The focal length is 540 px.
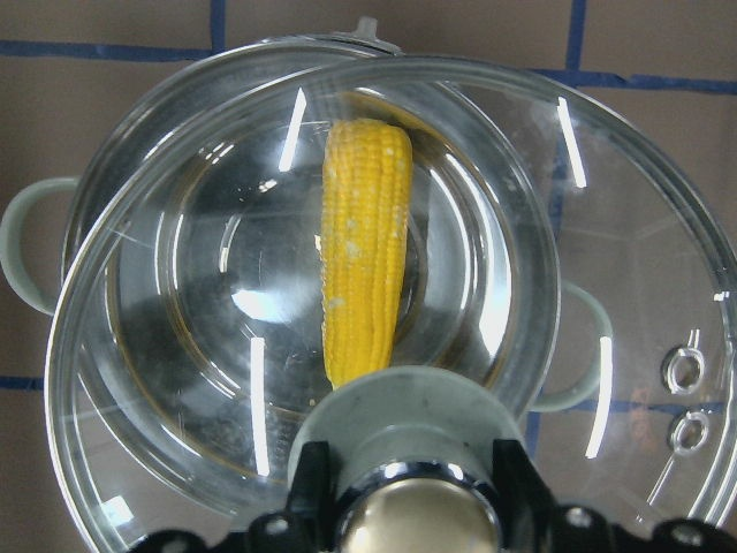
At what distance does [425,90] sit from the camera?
0.23m

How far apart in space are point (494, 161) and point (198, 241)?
0.519 feet

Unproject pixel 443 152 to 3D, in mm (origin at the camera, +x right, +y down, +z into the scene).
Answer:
(36, -60, 261)

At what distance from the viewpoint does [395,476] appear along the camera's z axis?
0.12 metres

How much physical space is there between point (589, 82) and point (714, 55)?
0.09m

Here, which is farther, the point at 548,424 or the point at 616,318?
the point at 548,424

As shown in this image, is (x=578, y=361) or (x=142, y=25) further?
(x=578, y=361)

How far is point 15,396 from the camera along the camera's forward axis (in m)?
0.40

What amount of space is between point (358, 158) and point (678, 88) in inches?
9.81

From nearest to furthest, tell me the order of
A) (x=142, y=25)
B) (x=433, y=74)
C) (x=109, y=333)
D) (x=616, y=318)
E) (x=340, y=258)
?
(x=433, y=74), (x=109, y=333), (x=340, y=258), (x=142, y=25), (x=616, y=318)

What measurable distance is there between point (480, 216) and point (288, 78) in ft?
0.43

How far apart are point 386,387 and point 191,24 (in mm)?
311

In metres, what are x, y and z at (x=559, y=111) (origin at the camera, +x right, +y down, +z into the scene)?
(0.063, -0.056, 0.180)

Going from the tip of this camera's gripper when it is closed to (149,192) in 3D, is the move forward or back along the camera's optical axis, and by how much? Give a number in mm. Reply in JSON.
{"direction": "forward", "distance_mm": 24}

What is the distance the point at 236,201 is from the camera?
0.28m

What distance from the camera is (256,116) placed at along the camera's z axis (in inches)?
7.15

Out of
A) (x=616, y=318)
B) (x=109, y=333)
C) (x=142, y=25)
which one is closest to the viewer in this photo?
(x=109, y=333)

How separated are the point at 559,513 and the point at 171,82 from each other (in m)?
0.21

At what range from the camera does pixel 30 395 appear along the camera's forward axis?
40.4cm

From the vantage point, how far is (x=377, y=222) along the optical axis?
0.28 m

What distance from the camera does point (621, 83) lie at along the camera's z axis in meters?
0.37

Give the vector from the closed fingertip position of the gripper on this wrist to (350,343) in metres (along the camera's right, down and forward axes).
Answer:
(-0.023, -0.020, 0.143)

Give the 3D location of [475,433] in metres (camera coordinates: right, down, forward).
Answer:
(0.028, 0.042, 0.144)

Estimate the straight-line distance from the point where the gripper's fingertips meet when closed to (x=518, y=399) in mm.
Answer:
128

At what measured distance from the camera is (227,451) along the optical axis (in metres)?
0.28

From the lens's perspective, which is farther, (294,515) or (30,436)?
(30,436)

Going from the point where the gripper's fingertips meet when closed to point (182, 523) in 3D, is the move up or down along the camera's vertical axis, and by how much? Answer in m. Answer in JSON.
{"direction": "down", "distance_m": 0.109}
